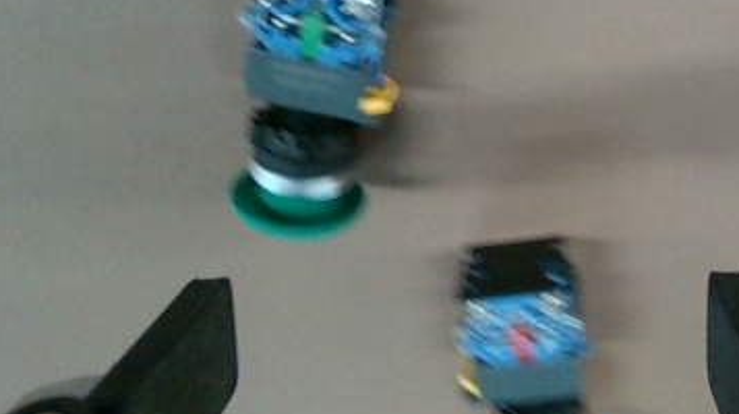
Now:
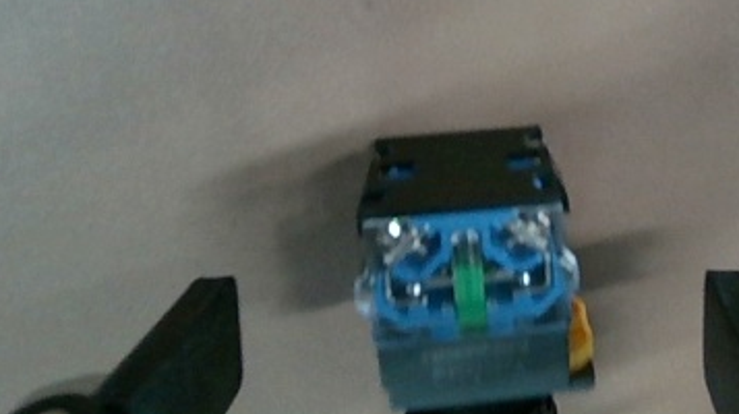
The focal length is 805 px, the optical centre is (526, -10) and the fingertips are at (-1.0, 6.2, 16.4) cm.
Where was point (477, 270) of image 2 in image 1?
[319, 21]
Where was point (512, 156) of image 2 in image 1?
out of view
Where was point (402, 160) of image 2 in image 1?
out of view
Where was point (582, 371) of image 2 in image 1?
[374, 116]
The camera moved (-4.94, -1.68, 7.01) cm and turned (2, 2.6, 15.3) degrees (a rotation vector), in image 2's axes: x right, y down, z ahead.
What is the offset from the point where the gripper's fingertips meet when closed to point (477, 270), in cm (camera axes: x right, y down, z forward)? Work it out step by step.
Match in image 1: (319, 21)
Lens distortion: small
Corrected for the turn = (319, 21) rotated by (-2, -2.6, -15.3) degrees = (299, 109)
Shift in x = 299 - 477 = -178 px
Pixels from centre = 299 - 526 = -227 px
Depth = (focal length * move right - pixels from centre * move ahead) / shift = (805 * (-4.94) - (-227) * 7.01) / (-178) = (-3976.7 - (-1591.27)) / (-178) = -2385.43 / (-178) = 13.4 cm
Right of the camera = (x - centre x) * depth / focal length = (477 - 526) * 13.4 / 805 = -0.8 cm
Down from the camera = (y - centre y) * depth / focal length = (270 - (-10)) * 13.4 / 805 = 4.7 cm
From the fingertips = (right, down, depth) - fingertips = (-0.8, 4.7, 13.4) - (-1.0, 6.2, 16.4) = (0.2, -1.5, -3.0) cm
Would the fingertips close on that exact spot? maybe
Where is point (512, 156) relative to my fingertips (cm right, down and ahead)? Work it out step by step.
Match in image 1: out of view, so can't triangulate
Estimated depth ≈ 14.6 cm
Right of the camera = (x - centre x) * depth / focal length = (512 - 526) * 14.6 / 805 = -0.3 cm
Down from the camera = (y - centre y) * depth / focal length = (156 - (-10)) * 14.6 / 805 = 3.0 cm
From the fingertips = (right, down, depth) - fingertips = (-0.3, 3.0, 14.6) - (-1.0, 6.2, 16.4) = (0.7, -3.2, -1.8) cm
Would the fingertips close on that exact spot? no
